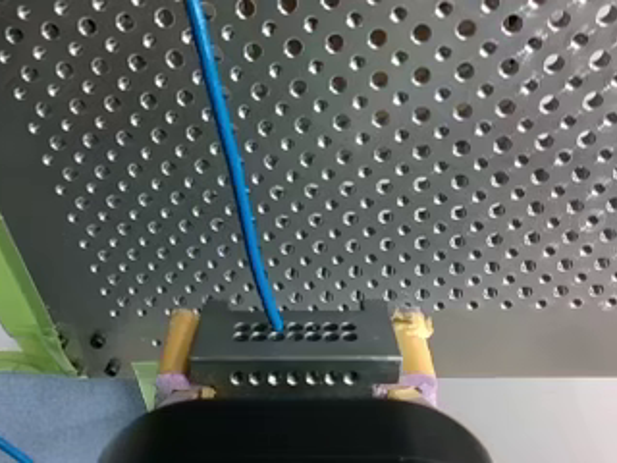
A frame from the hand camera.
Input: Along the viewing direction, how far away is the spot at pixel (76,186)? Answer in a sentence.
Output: The range from the camera to the spot at pixel (76,186) is 33.7 cm.
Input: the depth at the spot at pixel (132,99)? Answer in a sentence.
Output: The depth of the spot at pixel (132,99) is 30.3 cm.
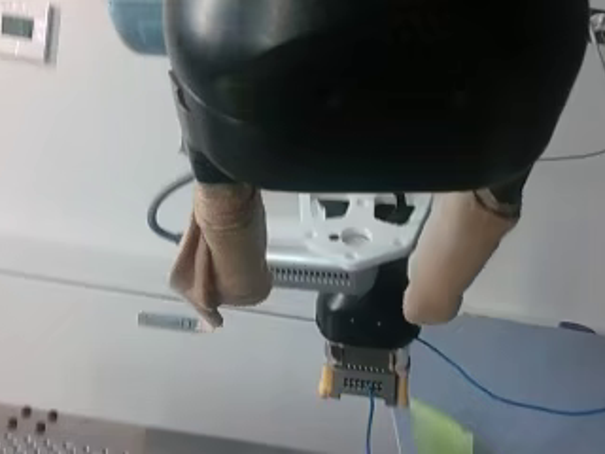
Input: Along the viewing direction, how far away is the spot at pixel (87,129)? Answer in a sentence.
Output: The range from the camera to the spot at pixel (87,129) is 124.0 cm.
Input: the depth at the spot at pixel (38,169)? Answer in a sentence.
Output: The depth of the spot at pixel (38,169) is 124.4 cm.
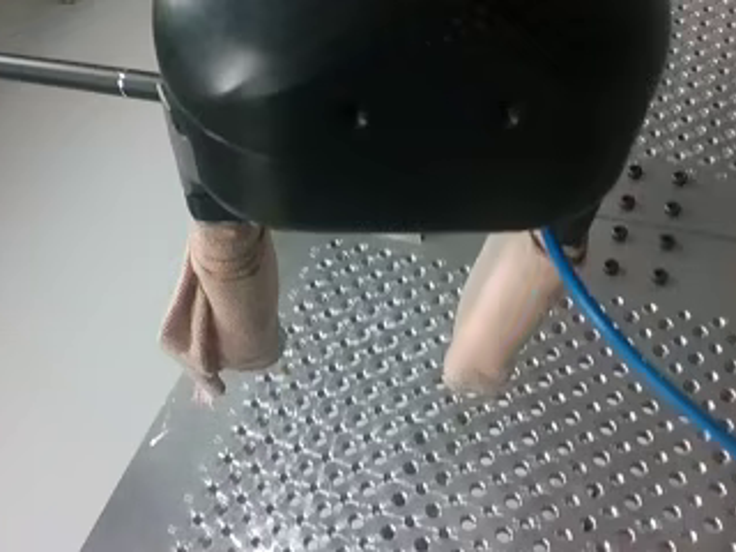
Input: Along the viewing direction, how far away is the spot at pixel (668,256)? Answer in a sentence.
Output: The range from the camera to the spot at pixel (668,256) is 47.9 cm.
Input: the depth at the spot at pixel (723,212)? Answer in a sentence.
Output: The depth of the spot at pixel (723,212) is 49.5 cm.
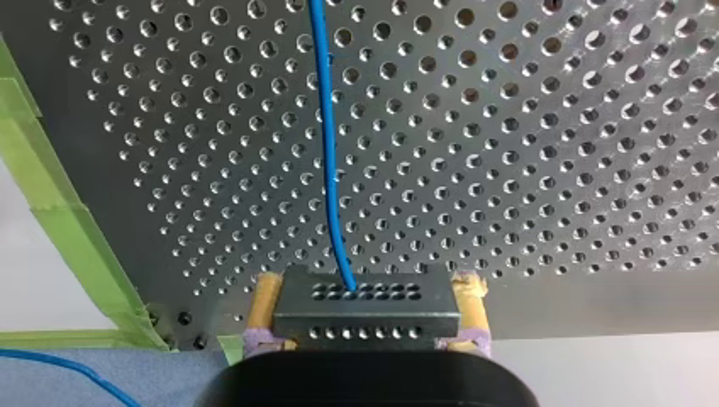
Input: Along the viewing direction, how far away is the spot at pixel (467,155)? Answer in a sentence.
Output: The range from the camera to the spot at pixel (467,155) is 29.1 cm.
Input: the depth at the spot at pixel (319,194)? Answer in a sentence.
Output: The depth of the spot at pixel (319,194) is 31.5 cm.
